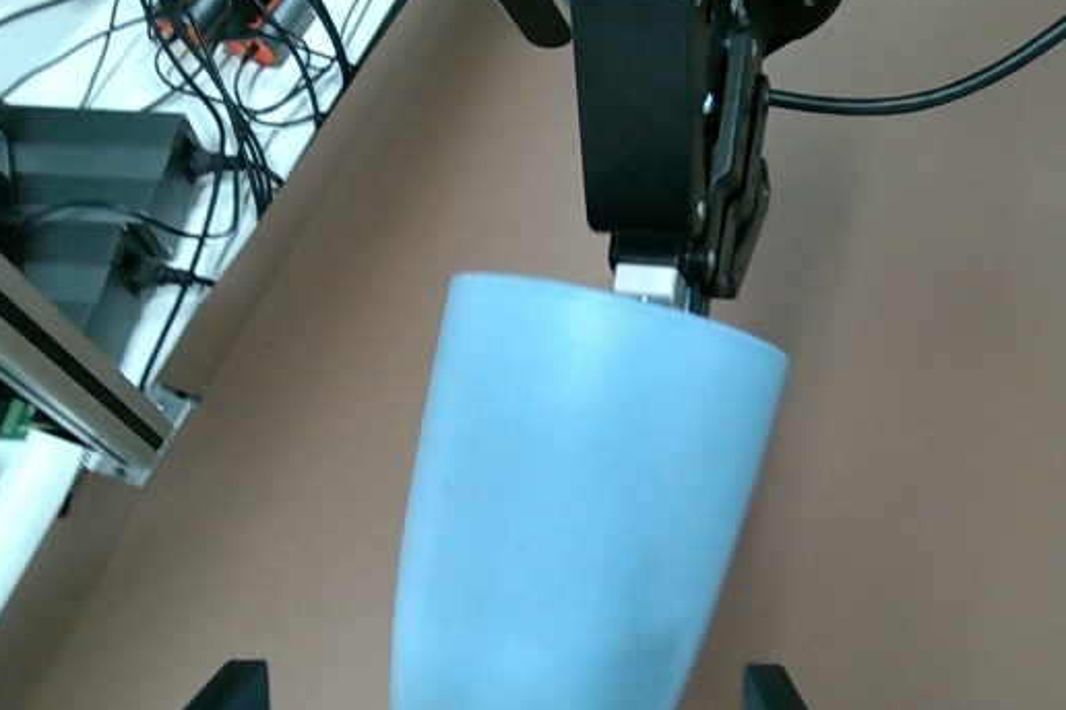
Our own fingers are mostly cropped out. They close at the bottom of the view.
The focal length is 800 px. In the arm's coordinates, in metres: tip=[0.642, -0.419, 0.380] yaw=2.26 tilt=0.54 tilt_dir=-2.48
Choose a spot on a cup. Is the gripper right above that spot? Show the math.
Cup: pixel (598, 426)
Spot straight below the gripper: (520, 701)
Gap right in the picture: about 0.021 m
Gap up in the picture: about 0.063 m
Picture right, in the arm's axes = (cos(yaw), sin(yaw)) = (cos(2.26), sin(2.26)) = (-0.636, 0.772)
Picture up, in the arm's axes = (-sin(yaw), cos(yaw)) = (-0.772, -0.636)
Move = gap right * picture right + gap up * picture up = 0.021 * (-0.636, 0.772) + 0.063 * (-0.772, -0.636) = (-0.062, -0.024) m
New position = tip + move = (0.642, -0.419) + (-0.062, -0.024) = (0.580, -0.443) m
Distance to move = sqrt((-0.062)^2 + (-0.024)^2) = 0.066 m
Lined up (within 0.02 m)? 0.066 >= 0.02, so no
